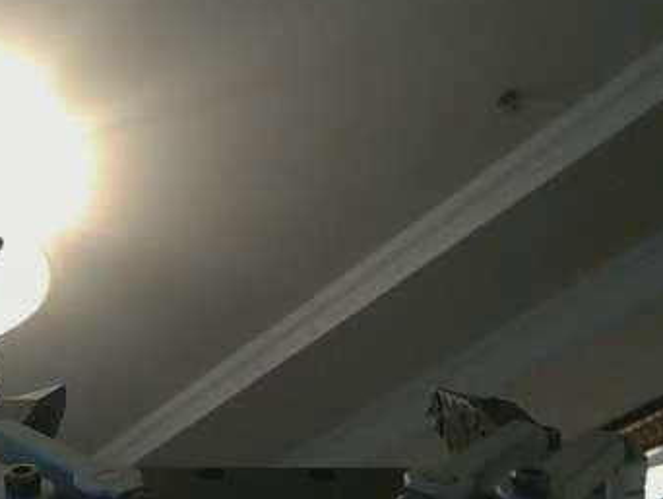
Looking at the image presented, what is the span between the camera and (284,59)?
7.098ft

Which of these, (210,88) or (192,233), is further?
(192,233)

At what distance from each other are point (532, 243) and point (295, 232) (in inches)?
40.18

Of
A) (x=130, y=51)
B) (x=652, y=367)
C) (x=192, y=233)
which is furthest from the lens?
(x=652, y=367)

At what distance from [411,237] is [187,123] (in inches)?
46.92

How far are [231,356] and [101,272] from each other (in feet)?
3.18

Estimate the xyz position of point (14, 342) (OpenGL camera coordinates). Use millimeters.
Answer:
(-1234, -367, -2821)

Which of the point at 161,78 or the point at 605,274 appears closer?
the point at 161,78

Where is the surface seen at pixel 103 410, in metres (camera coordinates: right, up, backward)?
(-1.082, -0.769, -3.508)

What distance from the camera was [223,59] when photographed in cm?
208.6

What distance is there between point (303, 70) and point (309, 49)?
79 mm

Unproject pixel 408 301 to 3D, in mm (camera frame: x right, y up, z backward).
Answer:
(310, -219, -3296)

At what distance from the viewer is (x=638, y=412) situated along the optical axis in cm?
341.3

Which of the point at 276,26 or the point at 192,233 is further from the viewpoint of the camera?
the point at 192,233

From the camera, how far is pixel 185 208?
253.9cm

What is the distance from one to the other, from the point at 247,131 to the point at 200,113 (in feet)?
0.60

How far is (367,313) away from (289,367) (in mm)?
458

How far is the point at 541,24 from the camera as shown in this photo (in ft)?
7.94

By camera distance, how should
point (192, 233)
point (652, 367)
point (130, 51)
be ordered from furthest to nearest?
1. point (652, 367)
2. point (192, 233)
3. point (130, 51)

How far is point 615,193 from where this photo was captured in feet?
10.32

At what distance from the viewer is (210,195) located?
2527 millimetres

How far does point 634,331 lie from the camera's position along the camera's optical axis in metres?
3.56

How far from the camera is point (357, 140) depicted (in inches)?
100.95
